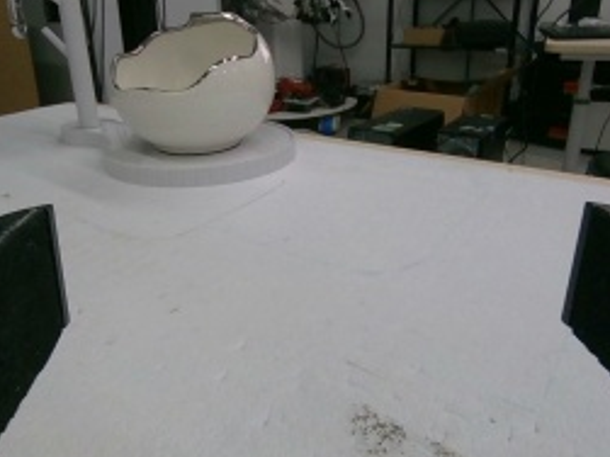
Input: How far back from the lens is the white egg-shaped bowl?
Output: around 15.4 inches
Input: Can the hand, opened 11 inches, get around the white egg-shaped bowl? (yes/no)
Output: yes
